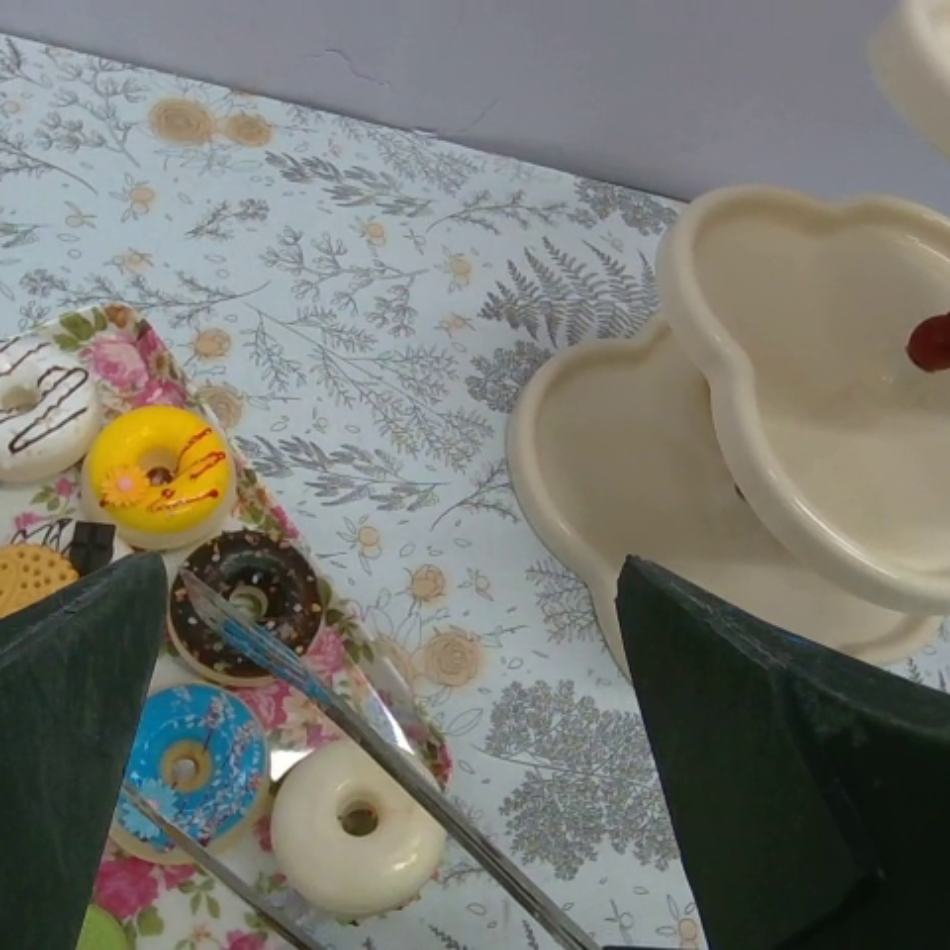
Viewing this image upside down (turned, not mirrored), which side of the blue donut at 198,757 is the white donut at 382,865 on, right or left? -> left
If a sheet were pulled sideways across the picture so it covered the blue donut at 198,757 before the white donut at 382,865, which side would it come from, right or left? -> left
